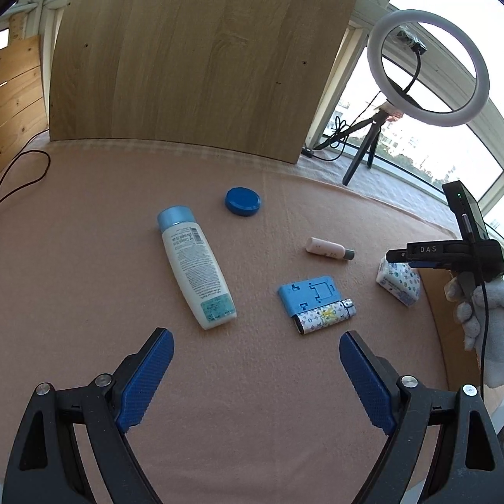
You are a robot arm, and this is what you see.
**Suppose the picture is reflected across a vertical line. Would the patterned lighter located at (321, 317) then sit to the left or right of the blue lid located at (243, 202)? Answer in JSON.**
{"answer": "left"}

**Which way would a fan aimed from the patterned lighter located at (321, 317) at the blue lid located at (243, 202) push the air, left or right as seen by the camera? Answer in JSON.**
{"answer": "left"}

